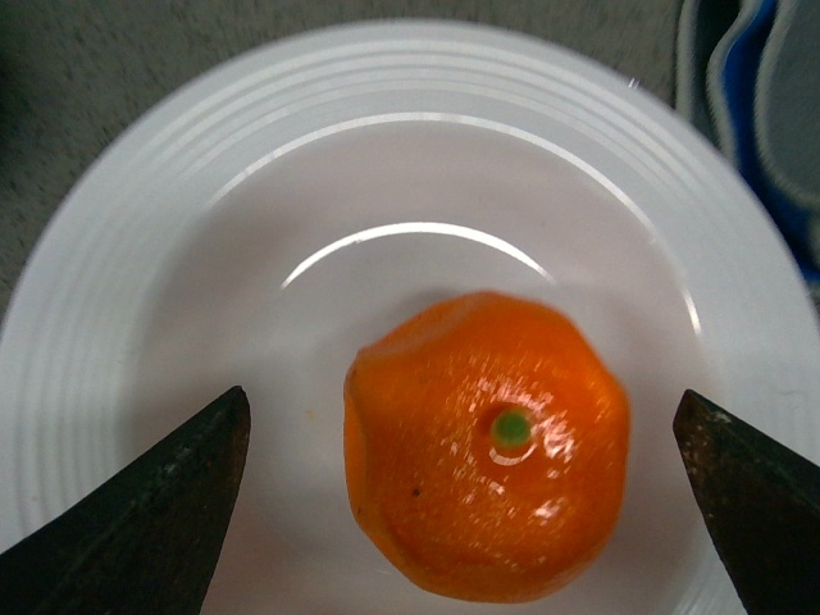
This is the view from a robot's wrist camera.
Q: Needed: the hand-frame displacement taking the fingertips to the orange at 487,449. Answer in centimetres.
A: right by 0.5, then down by 0.6, then back by 0.5
